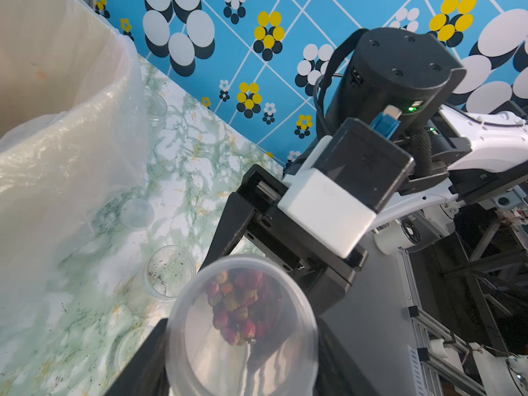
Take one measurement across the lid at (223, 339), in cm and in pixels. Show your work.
Physical size ≈ 5.1 cm
Edges: (168, 339), (317, 339)
Size in pixels = 317 - 168 = 149 px
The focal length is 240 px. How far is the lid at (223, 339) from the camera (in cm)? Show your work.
Depth = focal length · physical size / size in pixels = 240 · 5.1 / 149 = 8.2 cm
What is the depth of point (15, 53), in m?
0.267
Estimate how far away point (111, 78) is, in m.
0.211
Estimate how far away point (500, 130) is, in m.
0.274
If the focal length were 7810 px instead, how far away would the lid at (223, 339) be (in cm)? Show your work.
Depth = focal length · physical size / size in pixels = 7810 · 5.1 / 149 = 267.3 cm
